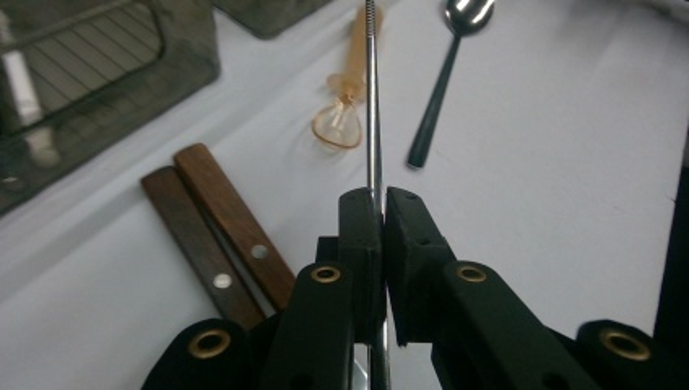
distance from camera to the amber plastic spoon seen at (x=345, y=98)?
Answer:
Approx. 20.3 cm.
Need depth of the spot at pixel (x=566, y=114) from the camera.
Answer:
Approx. 23.9 cm.
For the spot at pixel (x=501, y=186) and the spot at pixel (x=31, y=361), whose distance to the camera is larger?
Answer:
The spot at pixel (x=501, y=186).
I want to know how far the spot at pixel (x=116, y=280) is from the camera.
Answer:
Approx. 14.0 cm.
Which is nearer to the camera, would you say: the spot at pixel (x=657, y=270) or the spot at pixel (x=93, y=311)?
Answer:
The spot at pixel (x=93, y=311).
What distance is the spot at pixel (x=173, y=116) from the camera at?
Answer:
Approx. 18.4 cm.
